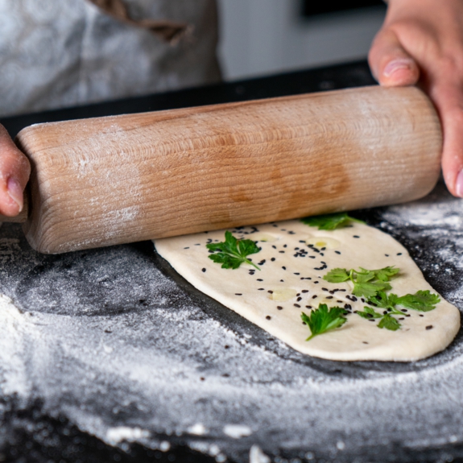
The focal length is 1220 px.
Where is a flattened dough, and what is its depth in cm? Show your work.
Position in the image: (308, 289)
Opposite edges: (156, 243), (458, 327)
Apparent size = √((458 − 156)² + (327 − 243)²) = 313 px
Actual size ≈ 16.8 cm
Depth = focal length × actual size / apparent size = 1220 × 16.8 / 313 = 65.5 cm
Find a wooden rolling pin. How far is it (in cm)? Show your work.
Position in the image: (225, 163)
Opposite edges: (30, 191), (439, 137)
Apparent size = √((439 − 30)² + (191 − 137)²) = 413 px
Actual size ≈ 22.9 cm
Depth = focal length × actual size / apparent size = 1220 × 22.9 / 413 = 67.6 cm
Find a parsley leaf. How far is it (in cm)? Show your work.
Position in the image: (364, 279)
Opposite edges: (323, 277), (394, 278)
Apparent size = √((394 − 323)² + (278 − 277)²) = 71 px
Actual size ≈ 3.8 cm
Depth = focal length × actual size / apparent size = 1220 × 3.8 / 71 = 65.3 cm
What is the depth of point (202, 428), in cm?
55.4
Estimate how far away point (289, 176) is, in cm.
68.8
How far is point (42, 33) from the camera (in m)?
0.83
